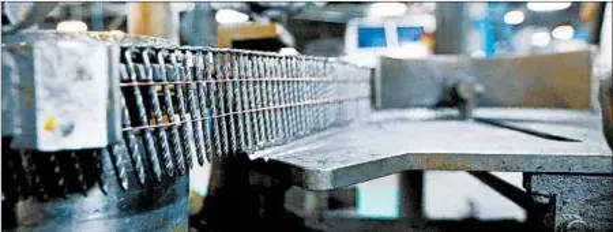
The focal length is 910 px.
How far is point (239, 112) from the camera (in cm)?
51.3
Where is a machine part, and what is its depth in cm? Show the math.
Location: (492, 81)
Endpoints: (378, 81), (590, 81)
Size in pixels = 590 − 378 = 212 px
Real size ≈ 19.9 cm
Distance = focal length × real size ÷ size in pixels = 910 × 19.9 ÷ 212 = 85.4 cm
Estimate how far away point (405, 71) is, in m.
0.853
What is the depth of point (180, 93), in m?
0.465
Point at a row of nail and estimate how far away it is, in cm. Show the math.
Location: (226, 104)
Endpoints: (123, 118), (368, 85)
Size in pixels = √((368 − 123)² + (118 − 85)²) = 247 px
Real size ≈ 13.6 cm
Distance = focal length × real size ÷ size in pixels = 910 × 13.6 ÷ 247 = 50.1 cm
